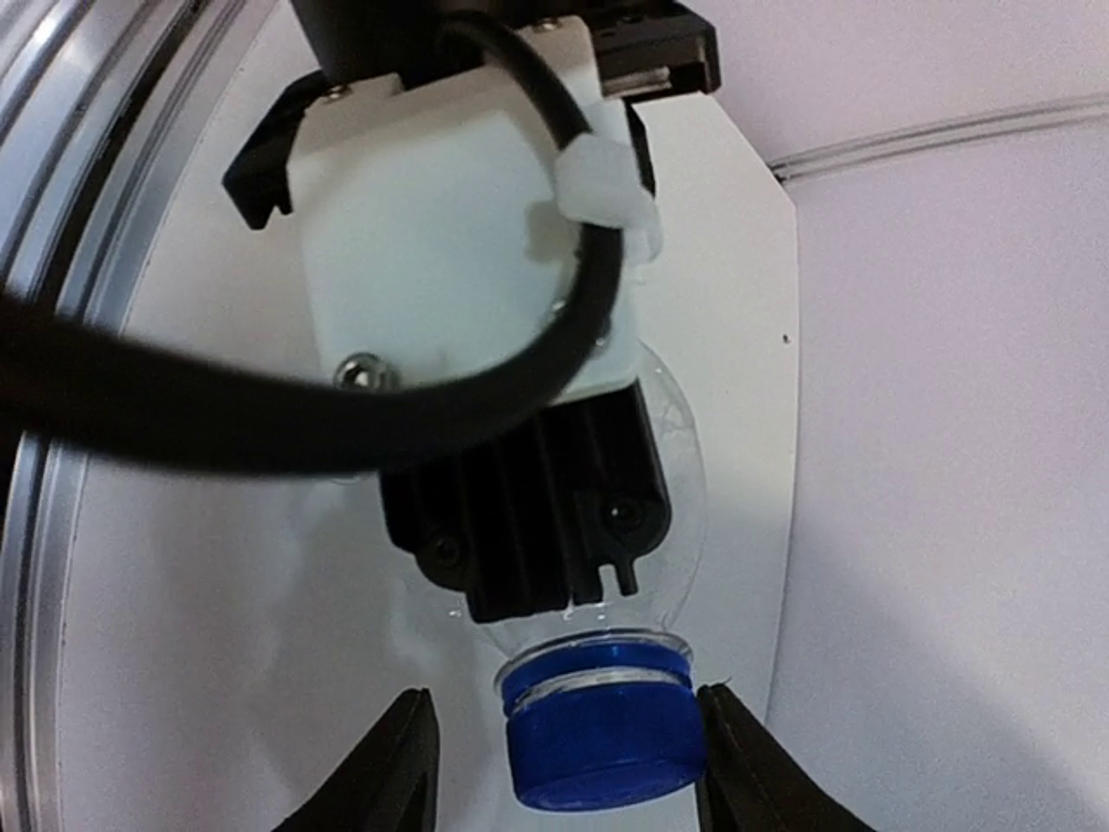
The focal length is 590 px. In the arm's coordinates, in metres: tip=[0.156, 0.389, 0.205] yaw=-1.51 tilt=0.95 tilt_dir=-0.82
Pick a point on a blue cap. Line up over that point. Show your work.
Blue cap: at (607, 728)
Going straight down, the gripper lands at: (234, 575)
Gap right in the image ≈ -0.014 m (as if seen from straight overhead; perspective puts the point's pixel right of the landing spot)
Gap up in the image ≈ 0.008 m (as if seen from straight overhead; perspective puts the point's pixel below the landing spot)
Image right, in the arm's axes = (cos(yaw), sin(yaw)) = (cos(-1.51), sin(-1.51)) = (0.061, -0.998)
Image up, in the arm's axes = (-sin(yaw), cos(yaw)) = (0.998, 0.061)
Move = gap right × image right + gap up × image up = -0.014 × (0.061, -0.998) + 0.008 × (0.998, 0.061) = (0.007, 0.014) m
Goal = tip + move = (0.156, 0.389) + (0.007, 0.014) = (0.163, 0.403) m
Distance to move = √(0.007² + 0.014²) = 0.016 m
Lined up before the move (within 0.02 m)? 0.016 < 0.02, so yes
